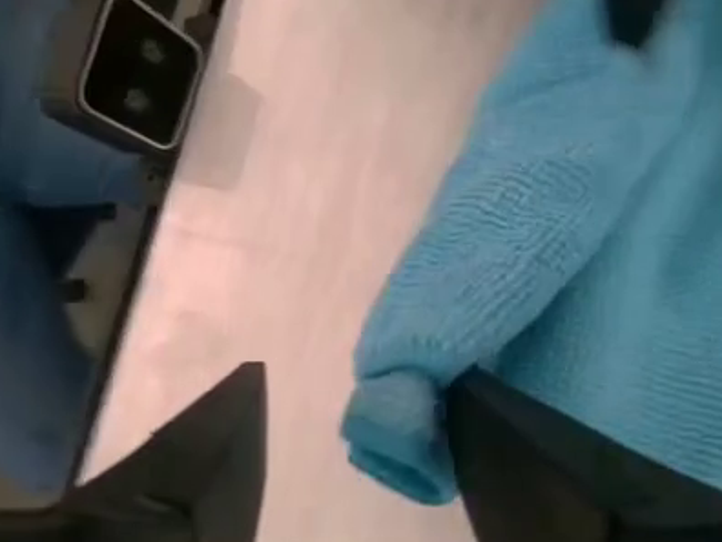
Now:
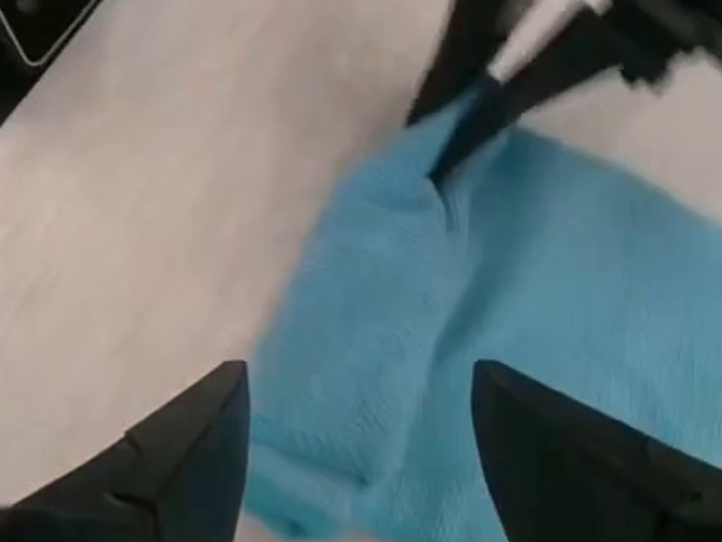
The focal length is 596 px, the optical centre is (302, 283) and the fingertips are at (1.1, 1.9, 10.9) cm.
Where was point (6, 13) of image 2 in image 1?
[125, 123]
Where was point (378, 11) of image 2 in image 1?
out of view
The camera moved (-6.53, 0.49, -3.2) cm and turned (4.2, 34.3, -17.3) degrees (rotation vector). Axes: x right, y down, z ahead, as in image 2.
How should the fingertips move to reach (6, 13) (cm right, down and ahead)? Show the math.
Same point in image 1: (125, 123)
Lens distortion: small
Without the rotation = (125, 123) rotated by (-4.2, -34.3, 17.3) degrees = (-314, -25)
Disparity in x = -314 - 6 = -320 px
Pixels from centre = -314 - 302 = -616 px
Depth = (focal length * move right - pixels from centre * move ahead) / disparity = (596 * (-6.53) - (-616) * (-3.2)) / (-320) = (-3891.88 - 1971.2) / (-320) = -5863.08 / (-320) = 18.3 cm
Right of the camera: about -9.2 cm
Down from the camera: about -8.4 cm
From the fingertips = (right, down, depth) - fingertips = (-9.2, -8.4, 18.3) - (1.1, 1.9, 10.9) = (-10.3, -10.3, 7.4) cm
Is that point where the fingertips would close? no
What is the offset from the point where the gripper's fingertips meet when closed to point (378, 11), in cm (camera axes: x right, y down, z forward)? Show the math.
Same point in image 1: out of view, so can't triangulate
Depth by eye: about 23.7 cm
Right of the camera = (x - centre x) * depth / focal length = (378 - 302) * 23.7 / 596 = 3.0 cm
Down from the camera = (y - centre y) * depth / focal length = (11 - 283) * 23.7 / 596 = -10.8 cm
From the fingertips = (right, down, depth) - fingertips = (3.0, -10.8, 23.7) - (1.1, 1.9, 10.9) = (1.9, -12.7, 12.8) cm
Is that point where the fingertips would close? no
